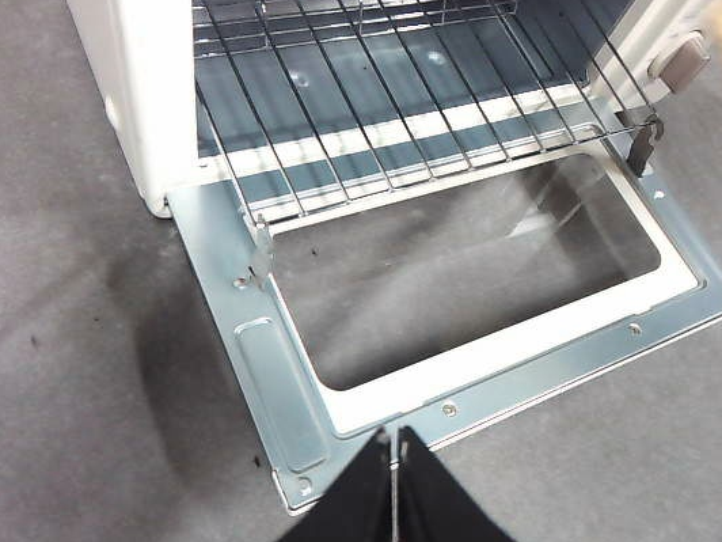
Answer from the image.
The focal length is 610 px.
* **gripper-frame up/down to the rack at <353, 86>:** up by 6 centimetres
* **the rack at <353, 86> left-right relation to gripper:** left
